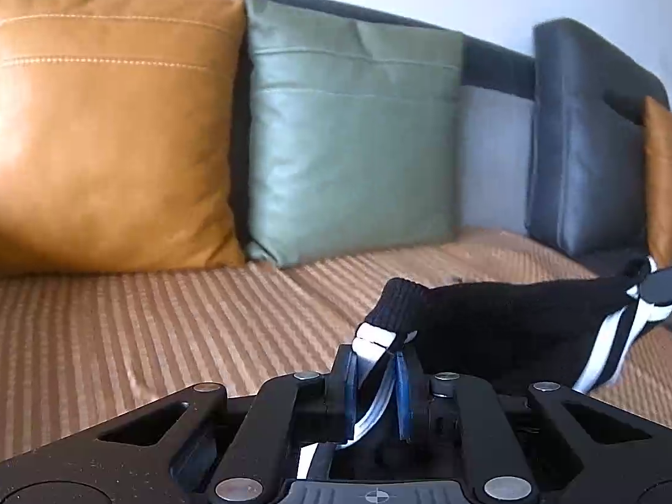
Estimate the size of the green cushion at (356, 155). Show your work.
Actual size ≈ 38.1 cm
Edges: (354, 20), (358, 251)
Size in pixels = √((358 − 354)² + (251 − 20)²) = 231 px
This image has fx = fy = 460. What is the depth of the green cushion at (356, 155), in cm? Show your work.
Distance from the camera = focal length × actual size ÷ size in pixels = 460 × 38.1 ÷ 231 = 75.9 cm
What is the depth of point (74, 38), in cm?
45.1
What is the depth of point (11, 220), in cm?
44.9
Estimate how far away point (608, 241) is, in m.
1.00
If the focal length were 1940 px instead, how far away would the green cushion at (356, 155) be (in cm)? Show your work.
Distance from the camera = focal length × actual size ÷ size in pixels = 1940 × 38.1 ÷ 231 = 320.0 cm
